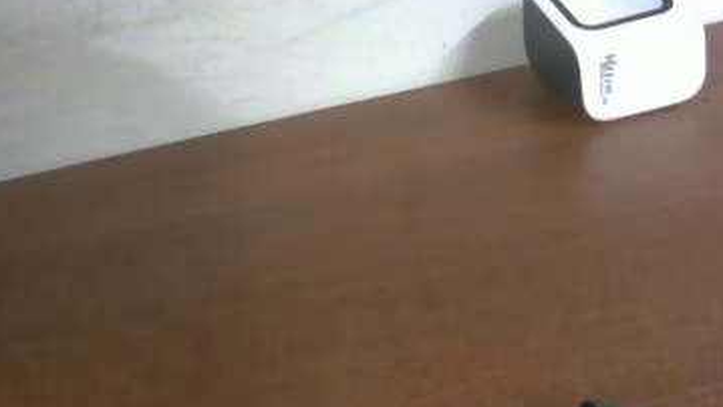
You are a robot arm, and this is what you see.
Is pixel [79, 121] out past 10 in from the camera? yes
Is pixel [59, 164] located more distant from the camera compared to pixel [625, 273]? yes
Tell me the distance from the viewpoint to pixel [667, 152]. 18.8 in
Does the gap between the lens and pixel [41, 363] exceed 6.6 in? yes
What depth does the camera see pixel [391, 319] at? 14.7 in
